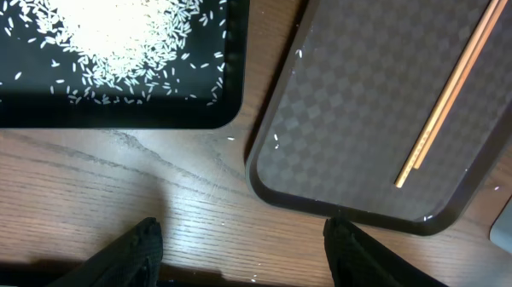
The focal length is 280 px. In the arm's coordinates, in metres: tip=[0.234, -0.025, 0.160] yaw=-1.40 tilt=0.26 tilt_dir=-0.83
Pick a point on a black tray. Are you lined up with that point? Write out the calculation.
Black tray: pixel (1, 55)
Where the gripper would land: (202, 122)
Error right in the picture ~ -0.145 m
Error up in the picture ~ 0.052 m
Picture right, in the arm's axes = (cos(yaw), sin(yaw)) = (cos(-1.40), sin(-1.40)) = (0.170, -0.985)
Picture up, in the arm's axes = (-sin(yaw), cos(yaw)) = (0.985, 0.170)
Move = error right * picture right + error up * picture up = -0.145 * (0.170, -0.985) + 0.052 * (0.985, 0.170) = (0.027, 0.152) m
New position = tip + move = (0.234, -0.025) + (0.027, 0.152) = (0.261, 0.127) m
Distance to move = sqrt(0.027**2 + 0.152**2) = 0.154 m
Lined up (within 0.02 m)? 0.154 >= 0.02, so no
